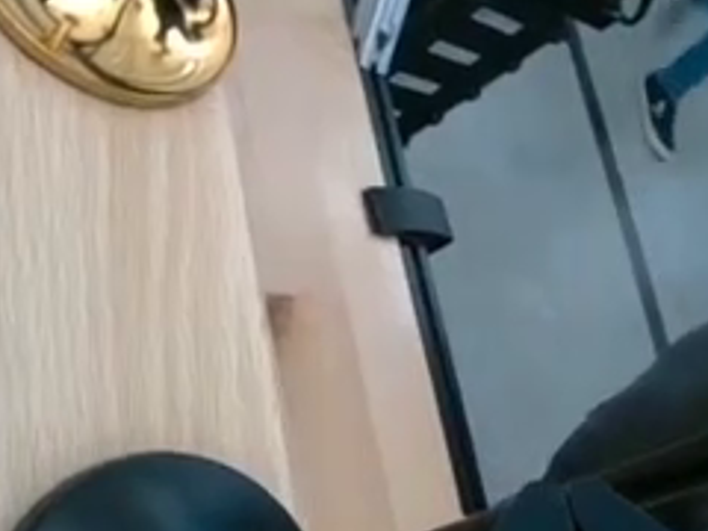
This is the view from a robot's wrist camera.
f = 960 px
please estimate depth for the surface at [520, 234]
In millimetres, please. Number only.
2072
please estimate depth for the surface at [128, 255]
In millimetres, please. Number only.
210
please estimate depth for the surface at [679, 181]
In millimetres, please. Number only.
2681
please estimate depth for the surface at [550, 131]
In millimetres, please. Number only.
2323
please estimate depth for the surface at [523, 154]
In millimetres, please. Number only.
2209
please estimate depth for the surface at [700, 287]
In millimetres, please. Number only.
2514
